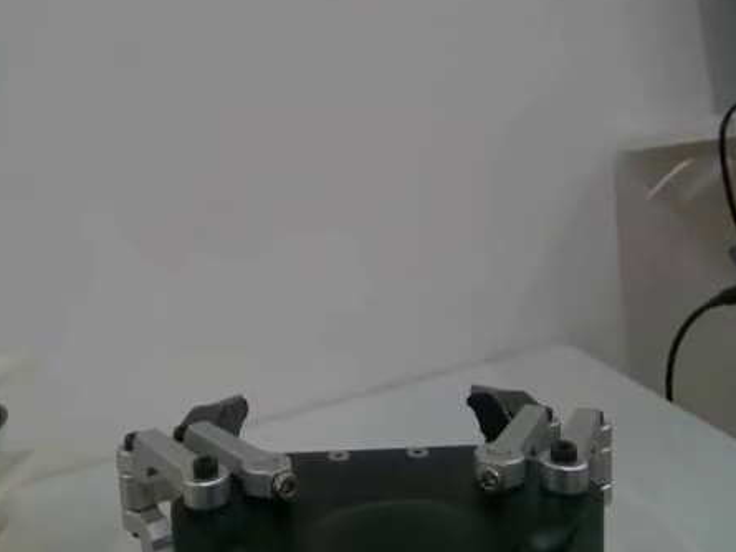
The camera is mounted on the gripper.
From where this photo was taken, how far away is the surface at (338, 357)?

Close to 63.6 cm.

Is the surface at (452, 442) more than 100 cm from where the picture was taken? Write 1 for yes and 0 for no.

0

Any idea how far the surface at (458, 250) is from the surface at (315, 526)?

Straight line: 52.1 cm.

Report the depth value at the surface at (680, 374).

It's 67.8 cm away.

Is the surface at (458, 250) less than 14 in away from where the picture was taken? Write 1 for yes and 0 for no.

0

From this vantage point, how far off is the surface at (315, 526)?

13.2 cm or so.

